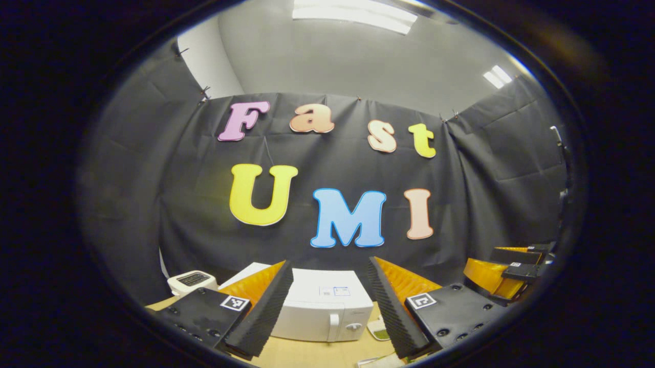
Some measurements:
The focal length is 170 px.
Q: Give me the range from the camera to the white microwave oven at (322, 306). [inches]
A: 13 in
Q: Along the viewing direction, how far away is the surface at (423, 199) in inches?
A: 32 in
Q: How far does the camera sit from the surface at (326, 288) in inches?
A: 17 in
Q: Please report the distance between the lens and the surface at (408, 223). [inches]
A: 31 in
